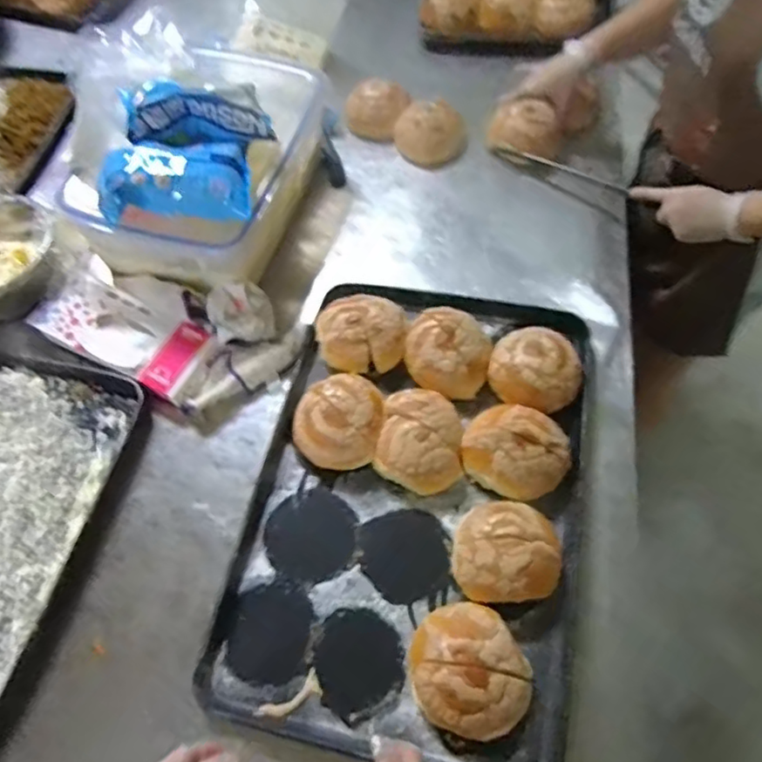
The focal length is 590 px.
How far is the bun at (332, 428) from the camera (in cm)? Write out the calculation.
Endpoints: (339, 373), (339, 471)
Actual size ≈ 13.0 cm
Size in the image = 471 - 373 = 98 px
Distance = focal length × actual size / size in the image = 590 × 13.0 / 98 = 78.3 cm
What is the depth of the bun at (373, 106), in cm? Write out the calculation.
Endpoints: (388, 80), (360, 138)
Actual size ≈ 11.8 cm
Size in the image = √((388 - 360)² + (138 - 80)²) = 64 px
Distance = focal length × actual size / size in the image = 590 × 11.8 / 64 = 108.8 cm
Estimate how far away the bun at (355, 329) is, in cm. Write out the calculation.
Endpoints: (315, 334), (406, 334)
Actual size ≈ 12.9 cm
Size in the image = 406 - 315 = 91 px
Distance = focal length × actual size / size in the image = 590 × 12.9 / 91 = 83.6 cm
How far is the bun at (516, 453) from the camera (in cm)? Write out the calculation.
Endpoints: (460, 453), (571, 453)
Actual size ≈ 13.9 cm
Size in the image = 571 - 460 = 111 px
Distance = focal length × actual size / size in the image = 590 × 13.9 / 111 = 73.9 cm
